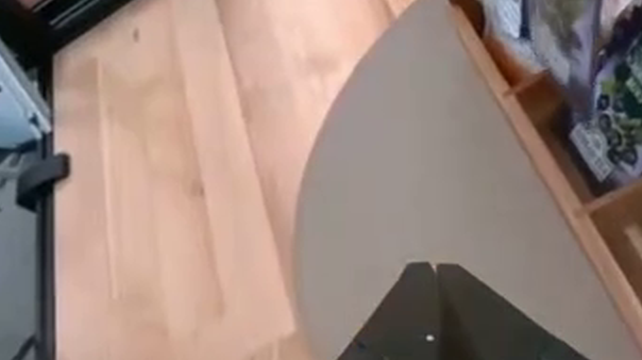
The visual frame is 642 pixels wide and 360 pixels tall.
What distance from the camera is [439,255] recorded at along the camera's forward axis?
349mm

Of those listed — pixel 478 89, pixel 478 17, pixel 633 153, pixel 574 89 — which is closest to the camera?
pixel 574 89

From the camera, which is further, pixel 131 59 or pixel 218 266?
pixel 131 59

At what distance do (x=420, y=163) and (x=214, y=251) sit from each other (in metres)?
0.159

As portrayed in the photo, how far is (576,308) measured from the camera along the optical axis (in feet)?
0.974

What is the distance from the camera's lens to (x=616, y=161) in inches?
11.05

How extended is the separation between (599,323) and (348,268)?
5.85 inches

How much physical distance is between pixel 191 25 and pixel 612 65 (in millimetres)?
396

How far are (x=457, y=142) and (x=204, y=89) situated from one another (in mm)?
239

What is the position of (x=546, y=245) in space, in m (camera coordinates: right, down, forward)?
(0.122, 0.036, 0.319)

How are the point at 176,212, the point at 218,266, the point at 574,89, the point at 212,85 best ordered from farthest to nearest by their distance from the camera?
the point at 212,85 > the point at 176,212 > the point at 218,266 > the point at 574,89

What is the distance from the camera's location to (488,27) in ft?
1.163

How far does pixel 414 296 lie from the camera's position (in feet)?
0.290

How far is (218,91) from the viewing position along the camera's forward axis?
1.685ft

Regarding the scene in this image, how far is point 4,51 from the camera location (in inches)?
24.21

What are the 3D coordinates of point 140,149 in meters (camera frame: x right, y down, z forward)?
(-0.149, -0.025, 0.528)

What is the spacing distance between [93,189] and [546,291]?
38.6 cm

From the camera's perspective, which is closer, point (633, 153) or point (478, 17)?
point (633, 153)

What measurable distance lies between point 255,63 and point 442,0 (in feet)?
0.527

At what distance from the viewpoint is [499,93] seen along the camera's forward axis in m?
0.315

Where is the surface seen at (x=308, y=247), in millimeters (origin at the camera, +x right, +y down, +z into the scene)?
(-7, 44, 396)

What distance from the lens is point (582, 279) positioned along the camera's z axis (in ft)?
0.990

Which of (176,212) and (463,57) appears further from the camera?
(176,212)
